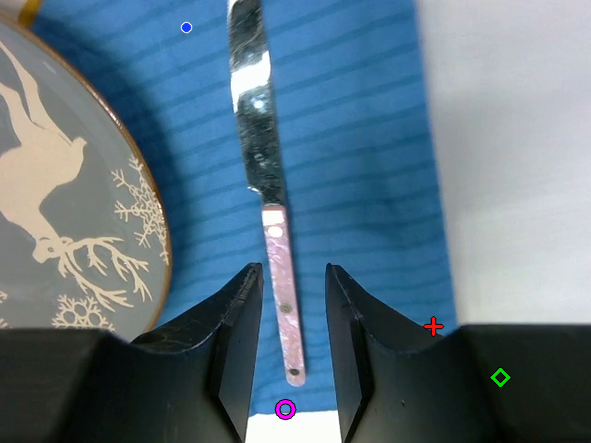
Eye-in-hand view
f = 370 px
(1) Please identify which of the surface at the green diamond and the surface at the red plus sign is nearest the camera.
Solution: The surface at the green diamond is closer.
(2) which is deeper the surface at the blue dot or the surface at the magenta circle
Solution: The surface at the magenta circle is further away.
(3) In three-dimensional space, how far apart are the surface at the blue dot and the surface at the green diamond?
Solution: They're about 16.2 centimeters apart.
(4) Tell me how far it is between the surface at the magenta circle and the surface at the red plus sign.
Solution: Best guess: 10.9 centimeters.
